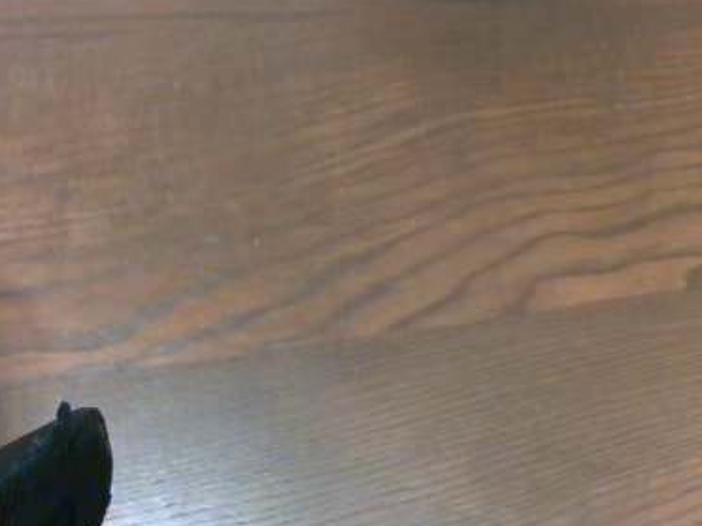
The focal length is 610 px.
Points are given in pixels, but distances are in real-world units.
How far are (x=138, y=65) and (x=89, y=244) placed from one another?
0.346 ft

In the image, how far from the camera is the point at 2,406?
34.5 centimetres

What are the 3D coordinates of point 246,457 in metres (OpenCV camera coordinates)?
(-0.055, 0.105, 0.342)

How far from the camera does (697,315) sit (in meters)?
0.347

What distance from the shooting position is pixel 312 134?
35.5cm

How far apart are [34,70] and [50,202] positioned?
0.250 feet

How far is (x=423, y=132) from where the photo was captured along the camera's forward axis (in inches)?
13.98

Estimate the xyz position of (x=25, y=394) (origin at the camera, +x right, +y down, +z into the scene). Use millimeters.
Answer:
(-172, 70, 345)

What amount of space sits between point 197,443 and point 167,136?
171 millimetres

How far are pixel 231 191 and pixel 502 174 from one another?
0.515 ft

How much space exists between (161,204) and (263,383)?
0.115m

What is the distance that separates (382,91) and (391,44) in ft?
0.098

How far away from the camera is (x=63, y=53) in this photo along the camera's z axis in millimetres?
358

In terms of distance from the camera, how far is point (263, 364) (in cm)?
34.6

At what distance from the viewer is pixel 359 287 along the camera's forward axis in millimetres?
349

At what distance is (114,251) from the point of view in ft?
1.150

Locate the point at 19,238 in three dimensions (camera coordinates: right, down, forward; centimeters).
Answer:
(-18.0, -1.4, 35.1)

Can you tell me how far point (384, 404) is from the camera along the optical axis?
344 millimetres
